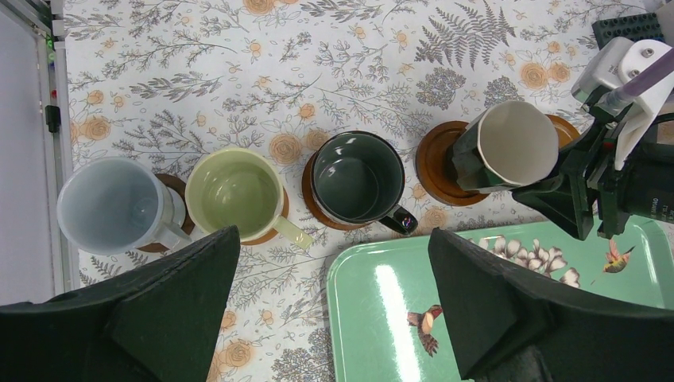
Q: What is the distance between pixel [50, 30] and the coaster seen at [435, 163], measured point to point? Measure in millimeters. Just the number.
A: 516
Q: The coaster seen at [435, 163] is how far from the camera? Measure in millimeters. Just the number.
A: 427
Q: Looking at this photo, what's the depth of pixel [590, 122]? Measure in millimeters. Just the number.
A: 472
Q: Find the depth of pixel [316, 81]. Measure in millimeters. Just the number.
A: 437
